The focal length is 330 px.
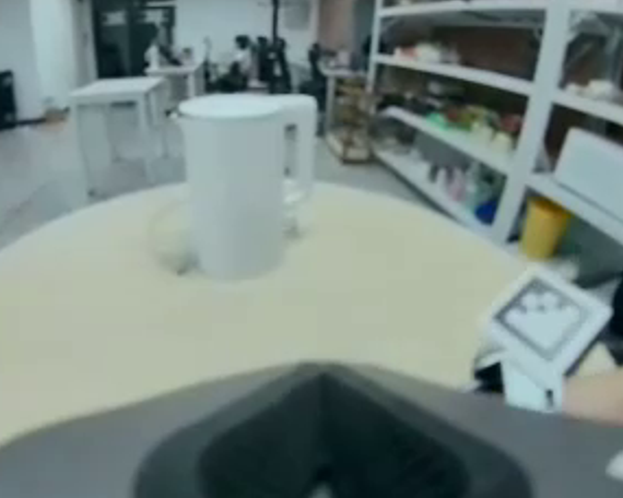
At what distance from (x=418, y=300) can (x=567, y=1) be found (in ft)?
4.717

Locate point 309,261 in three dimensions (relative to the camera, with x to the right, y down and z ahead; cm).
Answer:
(-0.4, 1.9, 52.3)

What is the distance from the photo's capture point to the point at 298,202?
0.520 metres

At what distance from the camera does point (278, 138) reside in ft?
1.359

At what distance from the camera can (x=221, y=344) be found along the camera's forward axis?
1.259ft

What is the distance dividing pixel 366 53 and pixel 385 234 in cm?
312.1

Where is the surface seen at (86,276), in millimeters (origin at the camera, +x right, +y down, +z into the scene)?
(-339, 49, 449)

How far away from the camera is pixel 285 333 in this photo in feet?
1.326

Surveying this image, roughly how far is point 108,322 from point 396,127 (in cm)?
278.4

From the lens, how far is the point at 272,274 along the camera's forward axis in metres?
0.492

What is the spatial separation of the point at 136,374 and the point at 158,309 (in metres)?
0.101

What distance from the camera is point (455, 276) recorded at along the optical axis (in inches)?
19.85

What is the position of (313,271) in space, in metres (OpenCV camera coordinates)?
(0.003, 0.035, 0.502)

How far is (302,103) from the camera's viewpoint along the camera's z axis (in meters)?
0.435

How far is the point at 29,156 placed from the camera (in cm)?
262.4

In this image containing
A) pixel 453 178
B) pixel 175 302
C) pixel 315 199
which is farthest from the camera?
pixel 453 178

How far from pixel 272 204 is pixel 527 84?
4.784ft

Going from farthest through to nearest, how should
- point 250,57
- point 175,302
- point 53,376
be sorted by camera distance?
point 250,57 > point 175,302 > point 53,376

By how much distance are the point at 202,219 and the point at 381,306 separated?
270 millimetres

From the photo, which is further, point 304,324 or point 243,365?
point 304,324

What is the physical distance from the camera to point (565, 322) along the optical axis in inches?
6.27

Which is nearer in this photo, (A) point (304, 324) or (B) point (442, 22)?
(A) point (304, 324)

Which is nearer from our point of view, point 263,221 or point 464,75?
point 263,221
